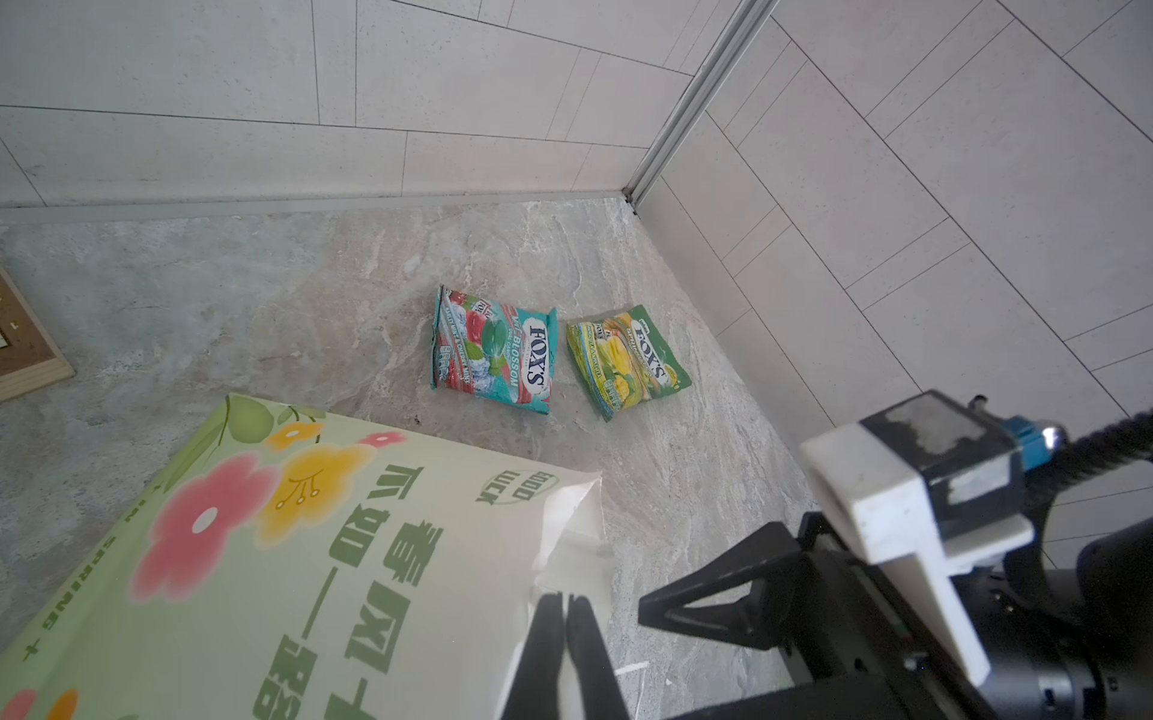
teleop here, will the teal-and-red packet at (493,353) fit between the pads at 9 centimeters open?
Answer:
nope
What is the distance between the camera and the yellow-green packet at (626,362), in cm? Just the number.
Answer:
57.5
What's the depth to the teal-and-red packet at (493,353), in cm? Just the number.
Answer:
47.8
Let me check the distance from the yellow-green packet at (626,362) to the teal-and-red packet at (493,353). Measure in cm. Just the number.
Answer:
20.1
